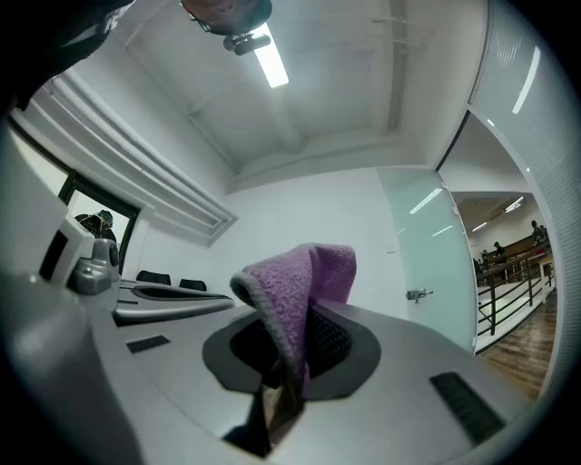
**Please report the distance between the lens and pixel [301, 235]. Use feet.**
about 4.9 ft

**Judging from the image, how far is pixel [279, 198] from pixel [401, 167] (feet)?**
about 5.4 ft

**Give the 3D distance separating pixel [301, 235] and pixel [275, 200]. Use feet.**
about 2.0 ft

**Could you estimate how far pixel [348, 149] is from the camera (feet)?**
about 6.1 ft

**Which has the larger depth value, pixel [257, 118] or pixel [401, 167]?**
pixel [257, 118]

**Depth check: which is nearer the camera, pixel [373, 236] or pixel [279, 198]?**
pixel [373, 236]

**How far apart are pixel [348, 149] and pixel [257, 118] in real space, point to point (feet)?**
about 4.9 ft

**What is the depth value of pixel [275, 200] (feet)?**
about 5.8 ft

